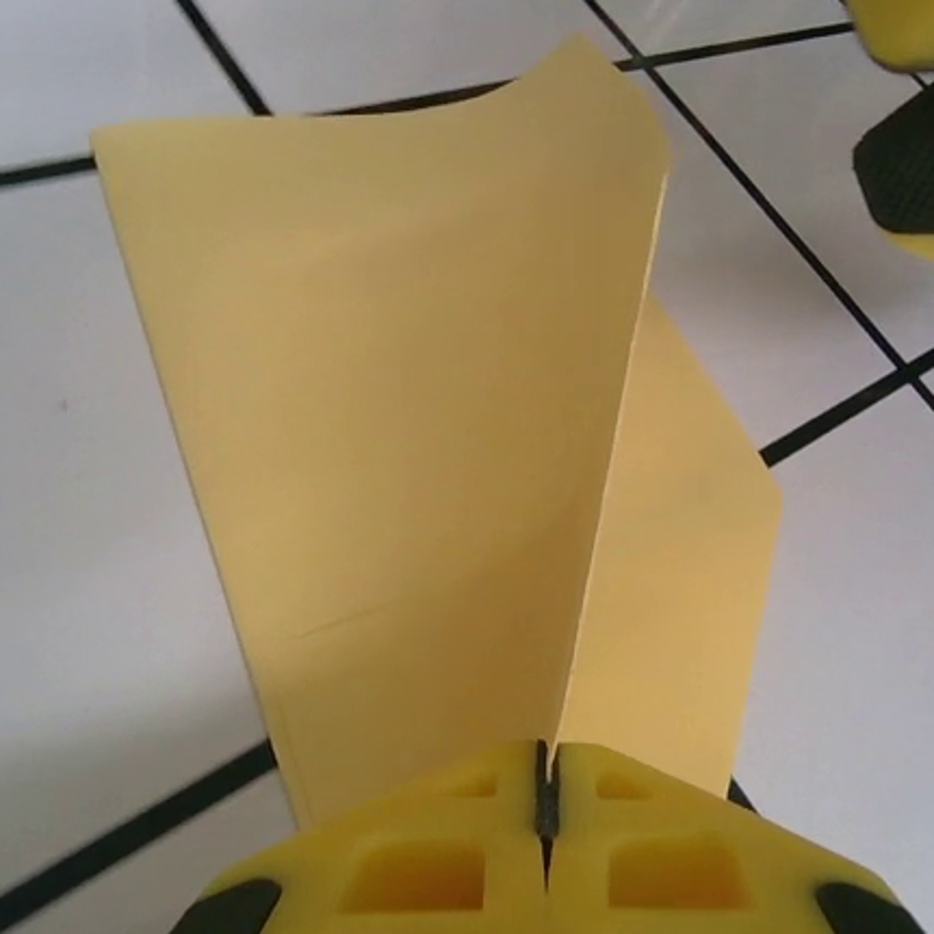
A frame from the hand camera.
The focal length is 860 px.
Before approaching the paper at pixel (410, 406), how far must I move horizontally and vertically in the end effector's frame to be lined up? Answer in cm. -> It's 2.2 cm left and 2.0 cm up in the gripper's frame.
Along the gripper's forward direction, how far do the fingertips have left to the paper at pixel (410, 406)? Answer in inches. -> Around 2.4 in to go.
